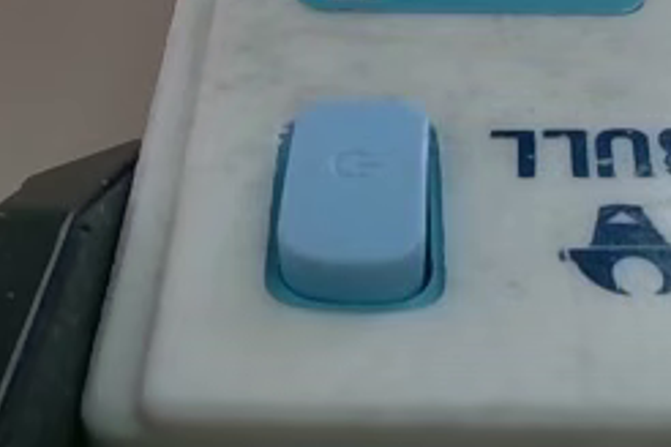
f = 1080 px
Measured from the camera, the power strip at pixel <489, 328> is 7 centimeters away.
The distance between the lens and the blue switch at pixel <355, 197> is 8 centimeters.
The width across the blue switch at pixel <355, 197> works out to 1 centimeter.
